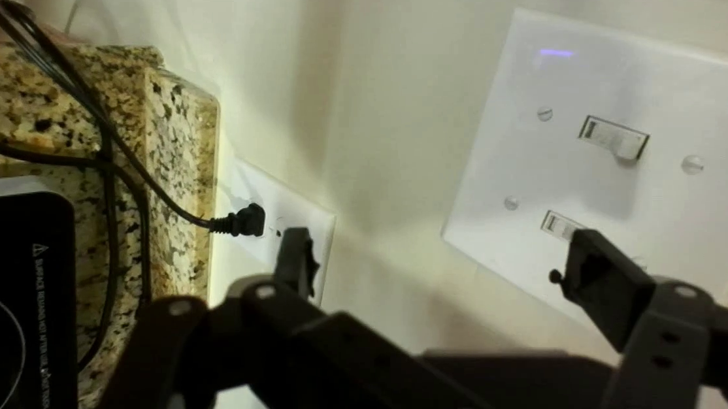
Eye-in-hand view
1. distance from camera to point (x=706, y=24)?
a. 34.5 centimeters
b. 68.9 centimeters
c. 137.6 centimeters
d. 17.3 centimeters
d
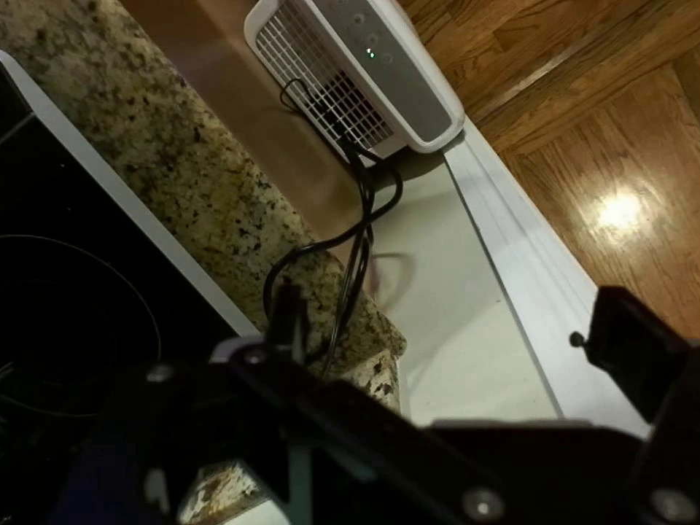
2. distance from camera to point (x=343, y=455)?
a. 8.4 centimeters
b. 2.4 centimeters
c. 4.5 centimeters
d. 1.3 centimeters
a
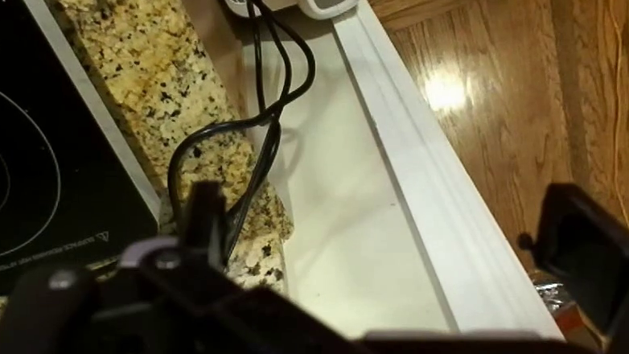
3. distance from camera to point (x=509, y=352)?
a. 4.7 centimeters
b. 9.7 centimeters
b
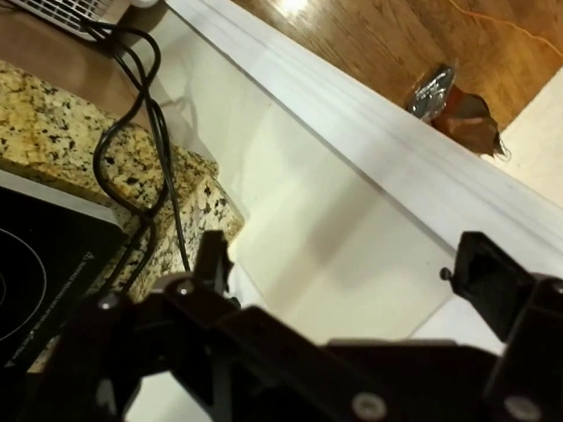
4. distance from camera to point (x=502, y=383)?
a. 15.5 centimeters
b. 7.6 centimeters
b
